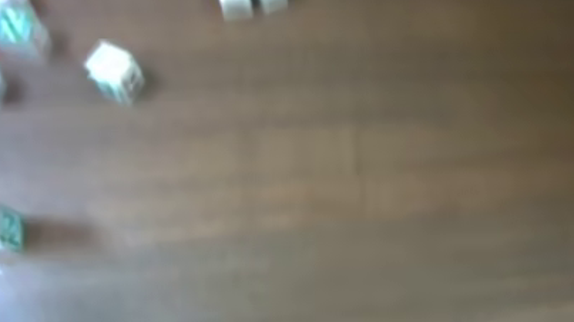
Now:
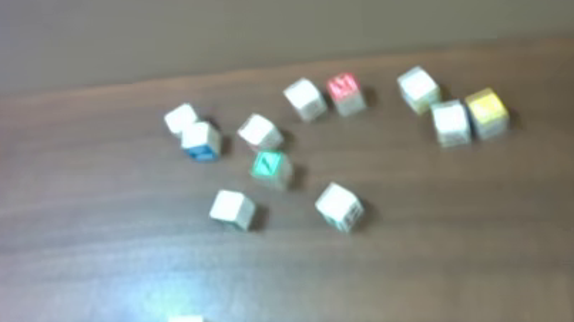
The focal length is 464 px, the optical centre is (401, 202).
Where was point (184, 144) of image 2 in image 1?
out of view
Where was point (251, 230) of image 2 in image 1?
[3, 103]
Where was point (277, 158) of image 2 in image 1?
[26, 22]
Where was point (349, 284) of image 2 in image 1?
[135, 150]
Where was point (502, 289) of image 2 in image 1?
[292, 142]
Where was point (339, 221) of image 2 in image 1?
[116, 86]
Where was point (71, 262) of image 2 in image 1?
out of view
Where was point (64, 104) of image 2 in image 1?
out of view
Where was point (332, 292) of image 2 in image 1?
[116, 160]
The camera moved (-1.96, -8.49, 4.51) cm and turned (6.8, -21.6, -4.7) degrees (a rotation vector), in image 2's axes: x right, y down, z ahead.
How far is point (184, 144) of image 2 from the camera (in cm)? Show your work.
Match in image 1: out of view, so can't triangulate
Depth by eye ~ 52.6 cm
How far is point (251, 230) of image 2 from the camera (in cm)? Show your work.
Match in image 1: (3, 103)
Lens distortion: small
Without the rotation = (3, 103) rotated by (-6.8, 21.6, 4.7) degrees = (250, 154)
Shift in y = 154 - 230 = -76 px
Pixels from centre = 154 - 202 = -48 px
Depth = (focal length * move down - pixels from centre * move ahead) / shift = (464 * (-8.49) - (-48) * 4.51) / (-76) = (-3939.36 - (-216.48)) / (-76) = -3722.88 / (-76) = 49.0 cm
